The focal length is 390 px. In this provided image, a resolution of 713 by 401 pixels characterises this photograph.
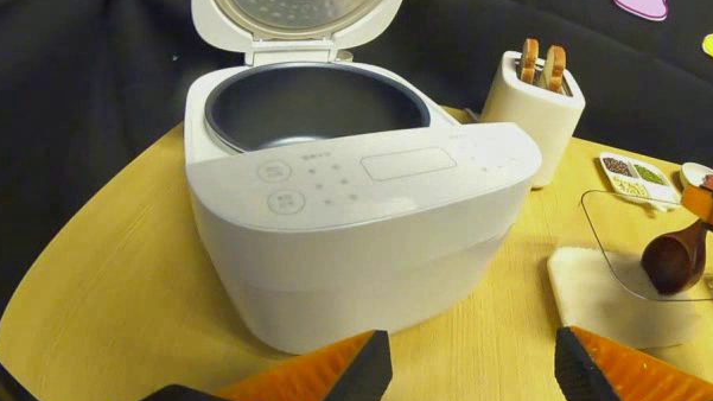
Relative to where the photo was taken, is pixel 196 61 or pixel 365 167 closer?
pixel 365 167

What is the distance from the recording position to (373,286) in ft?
0.697

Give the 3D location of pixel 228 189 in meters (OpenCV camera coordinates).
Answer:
(-0.061, -0.005, 0.173)

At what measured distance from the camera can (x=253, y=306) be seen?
0.221 m

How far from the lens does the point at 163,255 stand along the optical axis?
34.4 centimetres

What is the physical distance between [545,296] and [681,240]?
6.75 inches

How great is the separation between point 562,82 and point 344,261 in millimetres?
484

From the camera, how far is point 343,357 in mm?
134

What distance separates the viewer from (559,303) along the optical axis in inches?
13.01

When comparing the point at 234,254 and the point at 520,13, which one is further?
the point at 520,13

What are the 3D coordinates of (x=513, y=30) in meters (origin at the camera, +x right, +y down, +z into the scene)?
(0.281, -0.371, 0.610)

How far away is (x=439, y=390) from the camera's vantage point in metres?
0.269

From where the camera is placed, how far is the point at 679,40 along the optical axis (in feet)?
1.701

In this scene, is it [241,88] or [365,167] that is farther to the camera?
[241,88]

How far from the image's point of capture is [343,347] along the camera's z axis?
14.1 centimetres

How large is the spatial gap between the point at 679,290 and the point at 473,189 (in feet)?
1.129

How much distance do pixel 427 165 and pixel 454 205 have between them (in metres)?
0.030

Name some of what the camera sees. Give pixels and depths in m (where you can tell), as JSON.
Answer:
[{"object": "white rice cooker", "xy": [355, 228], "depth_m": 0.171}, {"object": "dark wooden spoon", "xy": [679, 261], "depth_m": 0.308}, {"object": "clear rice container", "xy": [616, 299]}]
